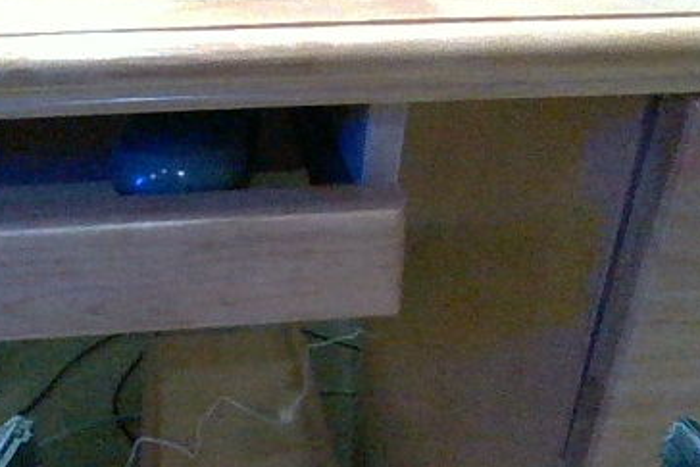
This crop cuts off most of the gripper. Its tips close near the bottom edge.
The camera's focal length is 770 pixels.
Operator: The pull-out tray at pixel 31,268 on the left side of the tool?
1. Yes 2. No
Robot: 1
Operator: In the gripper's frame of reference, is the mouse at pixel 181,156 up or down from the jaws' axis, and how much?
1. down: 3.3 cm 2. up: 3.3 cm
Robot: 1
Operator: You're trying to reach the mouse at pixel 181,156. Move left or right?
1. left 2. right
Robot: 1
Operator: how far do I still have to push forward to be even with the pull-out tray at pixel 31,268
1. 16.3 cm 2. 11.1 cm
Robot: 1
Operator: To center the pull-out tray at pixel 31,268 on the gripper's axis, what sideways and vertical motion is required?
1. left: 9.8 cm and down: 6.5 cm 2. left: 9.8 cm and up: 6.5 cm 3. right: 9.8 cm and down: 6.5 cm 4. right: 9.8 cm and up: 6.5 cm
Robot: 1
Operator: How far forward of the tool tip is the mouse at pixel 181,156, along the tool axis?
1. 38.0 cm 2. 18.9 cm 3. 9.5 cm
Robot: 2
